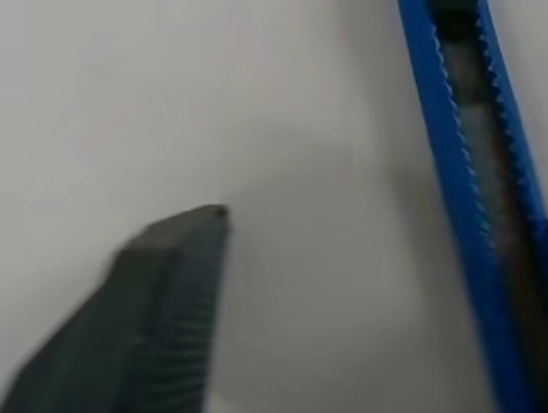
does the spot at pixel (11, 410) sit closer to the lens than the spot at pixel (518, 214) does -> yes
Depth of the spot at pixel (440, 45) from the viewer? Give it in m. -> around 0.106 m
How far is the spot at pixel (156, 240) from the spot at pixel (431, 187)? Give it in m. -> around 0.044 m
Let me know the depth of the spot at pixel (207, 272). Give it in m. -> around 0.091 m
